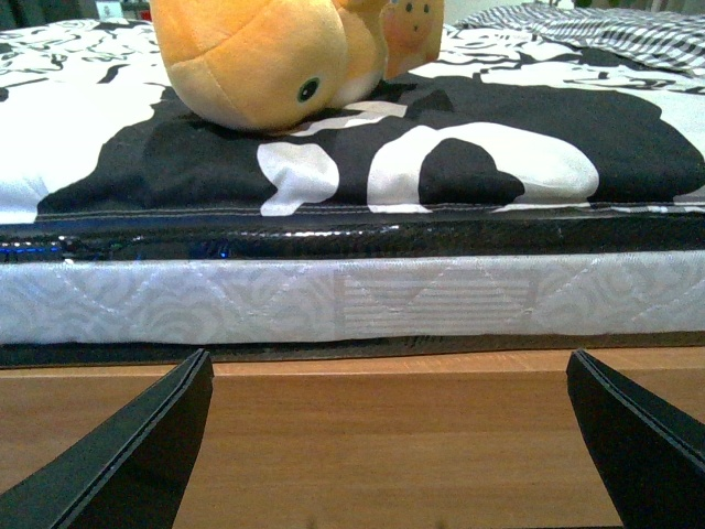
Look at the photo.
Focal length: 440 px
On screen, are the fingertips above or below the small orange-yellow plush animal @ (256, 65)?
below
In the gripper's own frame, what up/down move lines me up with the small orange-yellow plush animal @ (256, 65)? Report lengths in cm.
up by 4.8 cm
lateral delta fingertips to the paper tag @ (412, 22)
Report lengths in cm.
right by 3.3 cm
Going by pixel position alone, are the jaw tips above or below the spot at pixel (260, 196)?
below
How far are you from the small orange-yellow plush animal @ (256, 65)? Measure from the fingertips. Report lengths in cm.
18.1 cm
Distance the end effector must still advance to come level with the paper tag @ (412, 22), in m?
0.271 m
